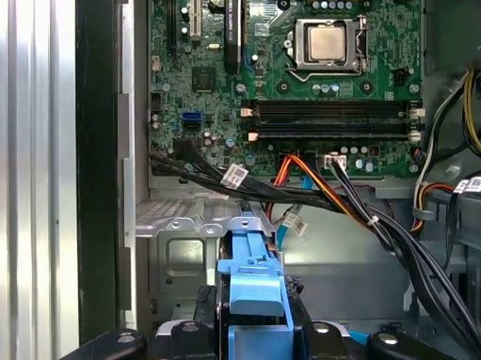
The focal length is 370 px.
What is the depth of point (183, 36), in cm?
32.9
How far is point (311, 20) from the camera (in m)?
0.329
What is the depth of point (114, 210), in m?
0.178
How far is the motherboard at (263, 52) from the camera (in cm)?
33.4
